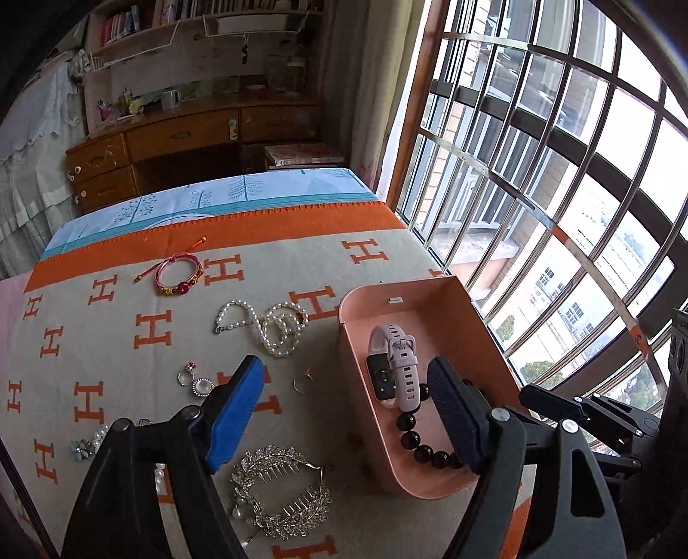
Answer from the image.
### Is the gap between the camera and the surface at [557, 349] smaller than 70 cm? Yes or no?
Yes.

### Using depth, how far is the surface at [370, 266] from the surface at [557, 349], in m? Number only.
0.514

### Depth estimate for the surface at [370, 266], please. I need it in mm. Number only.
313

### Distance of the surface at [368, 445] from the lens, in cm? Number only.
16.8

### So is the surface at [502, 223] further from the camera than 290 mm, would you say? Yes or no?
Yes.

